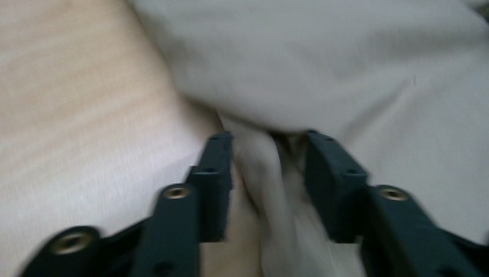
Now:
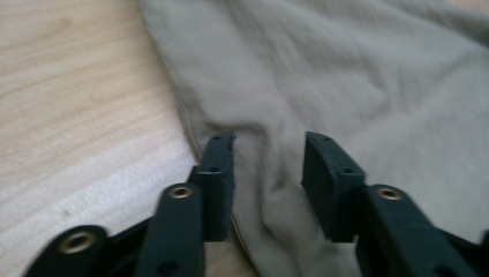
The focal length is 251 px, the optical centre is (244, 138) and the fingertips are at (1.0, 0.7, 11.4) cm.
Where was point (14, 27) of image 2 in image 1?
[26, 3]
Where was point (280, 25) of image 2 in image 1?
out of view
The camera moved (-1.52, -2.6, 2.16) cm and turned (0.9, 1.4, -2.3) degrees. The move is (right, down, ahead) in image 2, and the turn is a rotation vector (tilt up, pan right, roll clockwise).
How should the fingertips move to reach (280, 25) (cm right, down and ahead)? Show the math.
Same point in image 1: out of view, so can't triangulate
Depth ≈ 15.5 cm
Right of the camera = (x - centre x) × depth / focal length = (280 - 244) × 15.5 / 251 = 2.2 cm
Down from the camera = (y - centre y) × depth / focal length = (25 - 138) × 15.5 / 251 = -7.0 cm
From the fingertips = (right, down, depth) - fingertips = (2.2, -7.0, 15.5) - (1.0, 0.7, 11.4) = (1.2, -7.7, 4.1) cm
Between the fingers? no
